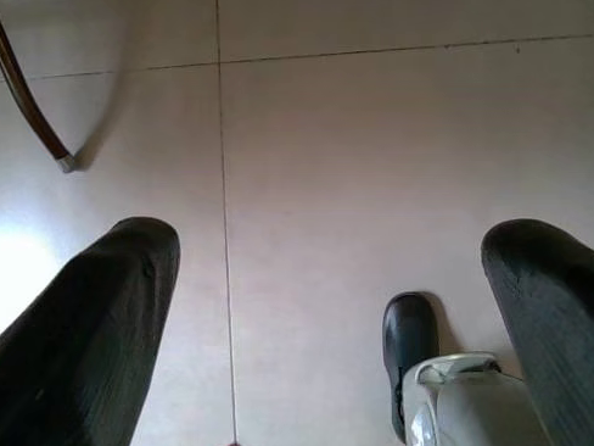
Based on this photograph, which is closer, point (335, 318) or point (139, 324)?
point (139, 324)

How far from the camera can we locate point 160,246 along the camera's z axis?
0.091 metres

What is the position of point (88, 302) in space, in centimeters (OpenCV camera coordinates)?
(-2.9, 1.1, 6.8)

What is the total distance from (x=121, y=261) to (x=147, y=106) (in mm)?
616

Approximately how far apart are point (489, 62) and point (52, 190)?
1.956 ft

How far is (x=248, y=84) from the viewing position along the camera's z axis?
634mm

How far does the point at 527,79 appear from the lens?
601 millimetres

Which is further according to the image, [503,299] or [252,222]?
[252,222]

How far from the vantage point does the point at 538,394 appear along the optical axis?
0.271ft

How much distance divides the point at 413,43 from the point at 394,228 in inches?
9.20

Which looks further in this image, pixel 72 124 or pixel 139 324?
pixel 72 124

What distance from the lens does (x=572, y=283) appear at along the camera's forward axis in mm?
73

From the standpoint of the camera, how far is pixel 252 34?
2.068 feet

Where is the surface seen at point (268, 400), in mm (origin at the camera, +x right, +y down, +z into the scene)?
(-37, 234, 660)

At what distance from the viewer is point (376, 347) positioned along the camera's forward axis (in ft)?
2.096

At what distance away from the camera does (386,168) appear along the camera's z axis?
62.3cm

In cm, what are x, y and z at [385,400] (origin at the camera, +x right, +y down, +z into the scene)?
(11.4, 22.8, 64.2)

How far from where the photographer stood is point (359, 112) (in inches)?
24.48

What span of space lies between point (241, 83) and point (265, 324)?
315 mm

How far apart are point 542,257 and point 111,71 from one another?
2.204ft

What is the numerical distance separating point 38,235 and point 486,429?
628mm
